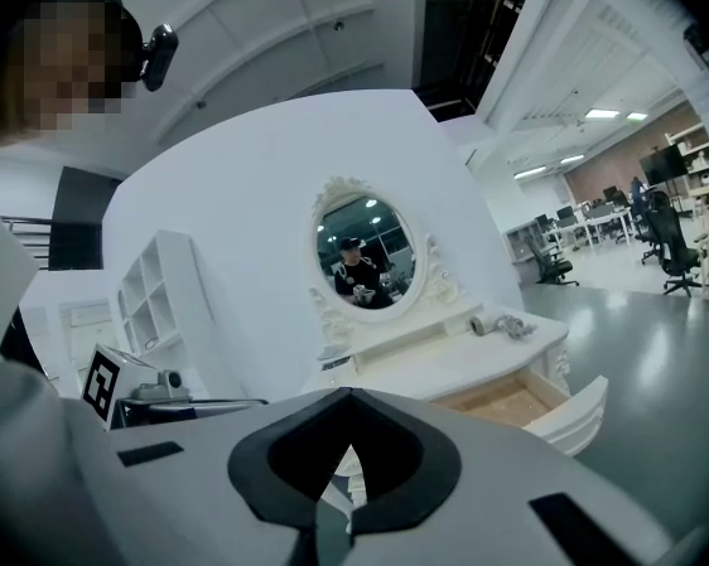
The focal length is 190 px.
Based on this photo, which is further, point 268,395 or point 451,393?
point 268,395

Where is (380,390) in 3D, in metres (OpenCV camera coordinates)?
(0.081, 0.338, 0.544)

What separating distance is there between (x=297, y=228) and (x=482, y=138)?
3173 millimetres

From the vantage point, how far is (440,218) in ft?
2.69

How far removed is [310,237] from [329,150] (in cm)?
49.2

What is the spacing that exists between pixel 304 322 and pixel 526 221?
442.1 centimetres

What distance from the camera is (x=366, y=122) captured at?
867 millimetres

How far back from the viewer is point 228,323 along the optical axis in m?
1.01

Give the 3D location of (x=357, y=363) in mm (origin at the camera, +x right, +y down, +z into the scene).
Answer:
(13, 346, 771)

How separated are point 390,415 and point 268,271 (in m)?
1.01

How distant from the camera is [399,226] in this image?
0.86m

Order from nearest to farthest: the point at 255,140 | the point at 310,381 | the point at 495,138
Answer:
the point at 310,381 < the point at 255,140 < the point at 495,138

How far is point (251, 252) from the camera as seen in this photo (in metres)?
0.98

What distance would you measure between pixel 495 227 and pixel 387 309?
2.177 ft

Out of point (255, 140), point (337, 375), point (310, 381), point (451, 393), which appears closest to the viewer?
point (451, 393)

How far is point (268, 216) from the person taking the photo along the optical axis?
959mm

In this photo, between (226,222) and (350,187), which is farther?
(226,222)

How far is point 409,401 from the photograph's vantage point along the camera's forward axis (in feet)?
0.29

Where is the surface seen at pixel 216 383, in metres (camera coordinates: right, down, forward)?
(-0.796, 0.569, 0.867)

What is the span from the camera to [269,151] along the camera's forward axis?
96.0cm

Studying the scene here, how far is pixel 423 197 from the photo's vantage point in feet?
2.73

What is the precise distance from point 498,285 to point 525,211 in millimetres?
3783

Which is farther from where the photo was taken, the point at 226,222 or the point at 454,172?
the point at 226,222
